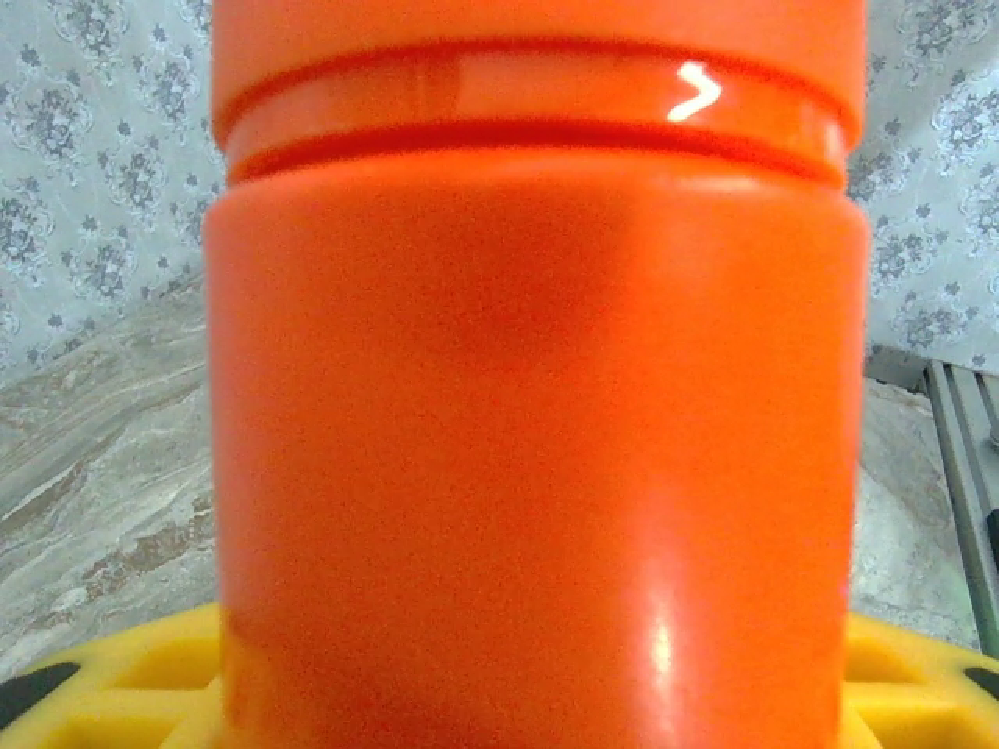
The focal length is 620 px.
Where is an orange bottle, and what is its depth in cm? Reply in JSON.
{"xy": [536, 250], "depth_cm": 4.4}
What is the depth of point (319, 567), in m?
0.05
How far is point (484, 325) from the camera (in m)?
0.04
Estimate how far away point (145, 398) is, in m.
0.48
